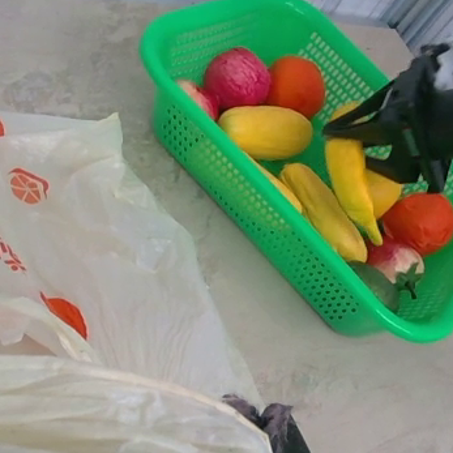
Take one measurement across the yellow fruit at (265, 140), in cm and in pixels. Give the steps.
Real span ≈ 5.4 cm
Edges: (265, 106), (265, 159)
Span in pixels = 159 - 106 = 53 px
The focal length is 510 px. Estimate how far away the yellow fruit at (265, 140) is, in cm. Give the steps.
Depth = focal length × real span / span in pixels = 510 × 5.4 / 53 = 52.0 cm
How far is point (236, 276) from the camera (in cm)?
47.3
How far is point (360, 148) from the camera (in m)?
0.457
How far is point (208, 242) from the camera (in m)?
0.476
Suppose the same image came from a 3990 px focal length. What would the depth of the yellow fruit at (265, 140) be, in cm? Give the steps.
Depth = focal length × real span / span in pixels = 3990 × 5.4 / 53 = 406.5 cm
